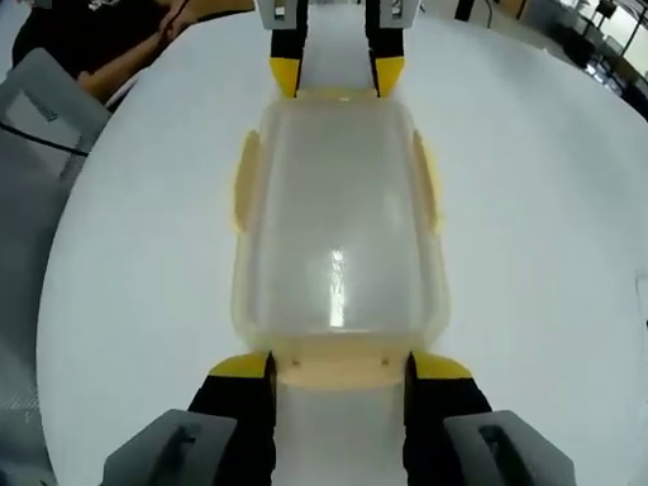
From the look of it, the point at (461, 351) is 121 millimetres from the camera.
Measured from the camera, the closer of the point at (130, 112) and the point at (323, 458) is the point at (323, 458).
Of the point at (260, 167) and the point at (170, 101), the one sitting further away is the point at (170, 101).
